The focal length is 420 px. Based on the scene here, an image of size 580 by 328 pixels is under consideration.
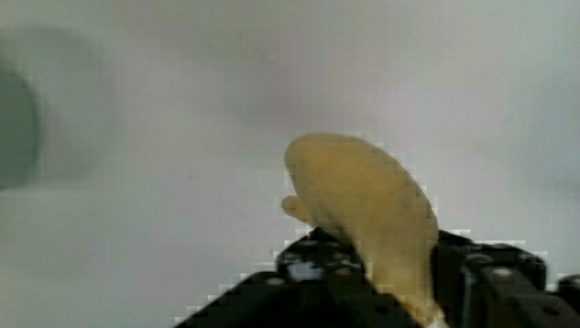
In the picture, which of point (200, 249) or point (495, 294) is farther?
point (200, 249)

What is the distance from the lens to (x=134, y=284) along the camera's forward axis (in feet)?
0.96

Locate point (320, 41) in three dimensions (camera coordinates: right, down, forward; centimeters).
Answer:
(1.7, -8.4, 30.0)

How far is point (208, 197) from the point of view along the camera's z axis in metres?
0.30

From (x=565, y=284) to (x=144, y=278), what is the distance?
0.843 feet

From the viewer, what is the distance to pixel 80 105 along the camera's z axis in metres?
0.29

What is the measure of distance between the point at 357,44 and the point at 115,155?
18.7 cm

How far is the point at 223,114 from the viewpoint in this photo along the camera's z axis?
30.2cm

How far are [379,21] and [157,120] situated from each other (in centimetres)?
17.2

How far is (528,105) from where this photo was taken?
1.029 feet

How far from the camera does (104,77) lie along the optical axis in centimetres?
29.0

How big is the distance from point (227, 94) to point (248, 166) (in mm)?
53

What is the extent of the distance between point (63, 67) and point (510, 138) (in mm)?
321

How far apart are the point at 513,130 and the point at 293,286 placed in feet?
0.88

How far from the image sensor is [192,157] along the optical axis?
30.1 centimetres

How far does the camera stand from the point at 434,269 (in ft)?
0.48

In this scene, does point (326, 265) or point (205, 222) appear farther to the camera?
point (205, 222)

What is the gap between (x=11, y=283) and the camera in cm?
28.8

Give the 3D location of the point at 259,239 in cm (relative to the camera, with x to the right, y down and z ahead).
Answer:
(-2.6, 5.7, 29.7)

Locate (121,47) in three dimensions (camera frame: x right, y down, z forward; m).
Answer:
(-0.120, -0.077, 0.290)

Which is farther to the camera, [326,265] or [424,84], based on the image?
[424,84]
